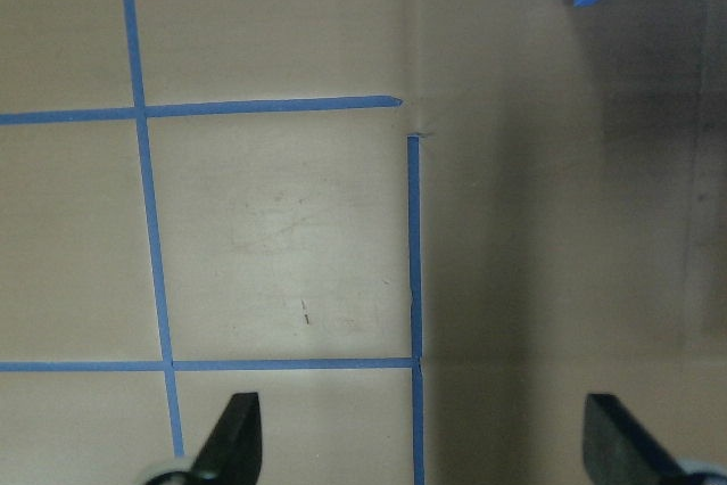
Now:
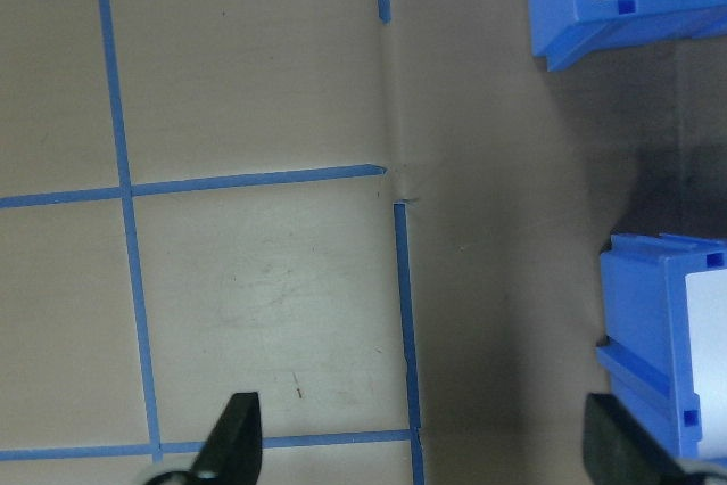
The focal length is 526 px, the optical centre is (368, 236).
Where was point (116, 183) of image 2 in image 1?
[130, 104]
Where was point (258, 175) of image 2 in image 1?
[274, 102]
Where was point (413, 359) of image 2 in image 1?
[419, 291]
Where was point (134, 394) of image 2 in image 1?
[147, 313]
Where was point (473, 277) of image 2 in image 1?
[483, 214]
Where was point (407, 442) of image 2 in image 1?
[409, 369]
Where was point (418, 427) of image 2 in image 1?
[419, 356]
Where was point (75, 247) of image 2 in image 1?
[90, 167]
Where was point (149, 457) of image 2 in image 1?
[162, 374]
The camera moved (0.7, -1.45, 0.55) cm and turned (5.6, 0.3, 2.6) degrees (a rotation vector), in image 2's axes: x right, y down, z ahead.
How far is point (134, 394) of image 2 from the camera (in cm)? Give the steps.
Match in image 1: (147, 313)
Lens distortion: small
Corrected for the turn = (147, 313) rotated by (-5.6, -0.3, -2.6) degrees = (144, 377)
Shift in y = 377 - 394 = -17 px
Pixels from centre = 377 - 236 = 141 px
Depth = (focal length * move down - pixels from centre * move ahead) / shift = (526 * (-1.45) - 141 * 0.55) / (-17) = (-762.7 - 77.55) / (-17) = -840.25 / (-17) = 49.4 cm
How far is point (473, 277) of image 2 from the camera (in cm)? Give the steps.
Match in image 1: (483, 214)
Lens distortion: small
Corrected for the turn = (483, 214) rotated by (-5.6, -0.3, -2.6) degrees = (480, 260)
Shift in y = 260 - 277 = -17 px
Pixels from centre = 260 - 236 = 24 px
Depth = (focal length * move down - pixels from centre * move ahead) / shift = (526 * (-1.45) - 24 * 0.55) / (-17) = (-762.7 - 13.2) / (-17) = -775.9 / (-17) = 45.6 cm
